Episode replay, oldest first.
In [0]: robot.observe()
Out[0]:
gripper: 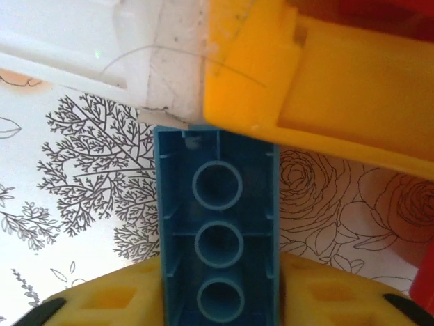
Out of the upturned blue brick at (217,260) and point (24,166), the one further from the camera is point (24,166).
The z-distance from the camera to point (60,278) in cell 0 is 10.4 centimetres.
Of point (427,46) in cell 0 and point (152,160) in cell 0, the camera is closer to point (427,46) in cell 0.
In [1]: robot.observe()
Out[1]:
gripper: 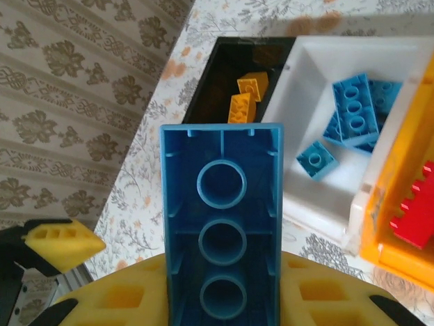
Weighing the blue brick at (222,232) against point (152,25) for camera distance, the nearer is the blue brick at (222,232).
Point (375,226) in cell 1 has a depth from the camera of 20.4 centimetres.
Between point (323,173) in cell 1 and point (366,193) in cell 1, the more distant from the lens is point (323,173) in cell 1.
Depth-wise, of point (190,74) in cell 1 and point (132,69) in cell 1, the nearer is point (190,74) in cell 1.
